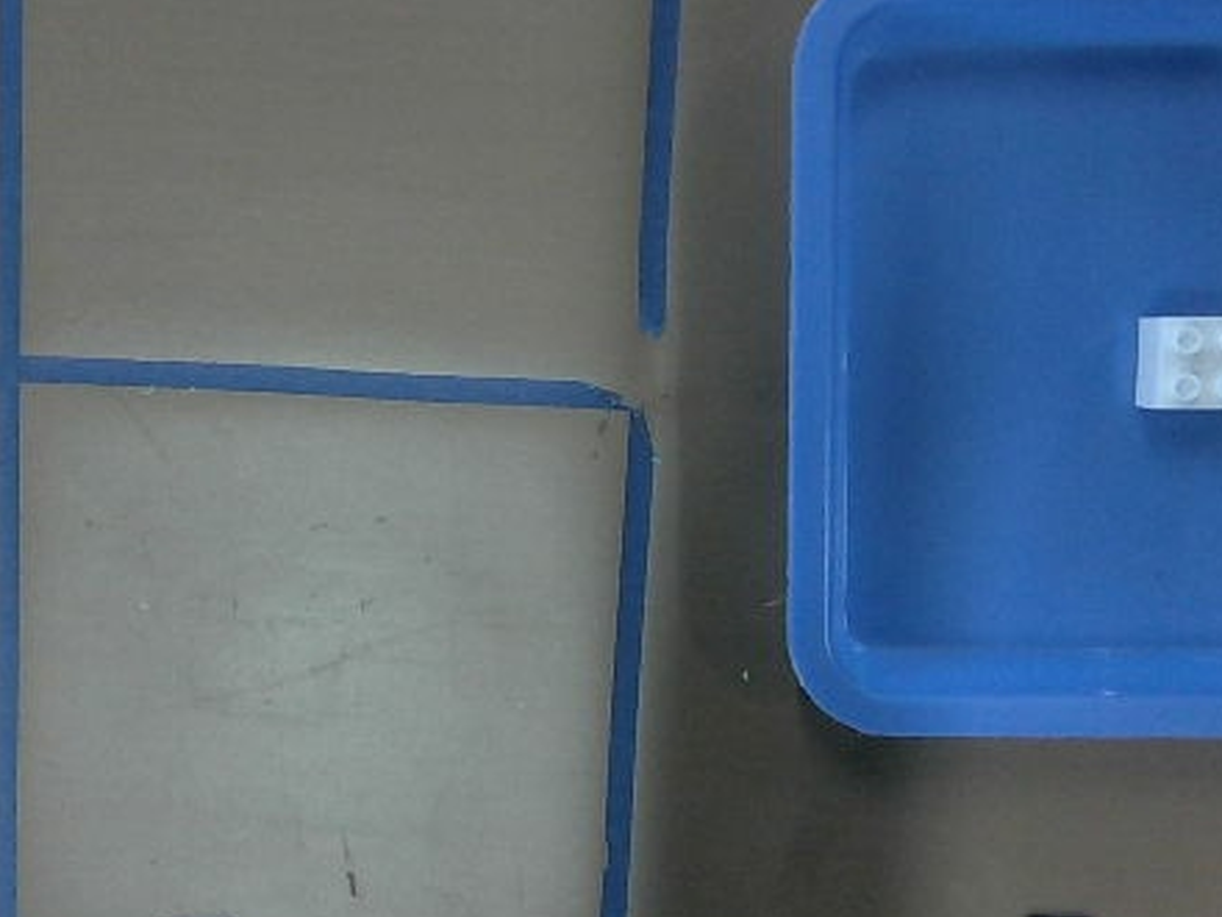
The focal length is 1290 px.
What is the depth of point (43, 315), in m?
0.488
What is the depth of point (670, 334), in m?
0.476
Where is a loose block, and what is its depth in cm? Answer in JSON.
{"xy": [1195, 362], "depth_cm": 44.5}
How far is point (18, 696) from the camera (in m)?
0.505
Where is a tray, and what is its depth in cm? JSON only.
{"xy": [1084, 579], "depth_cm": 47.5}
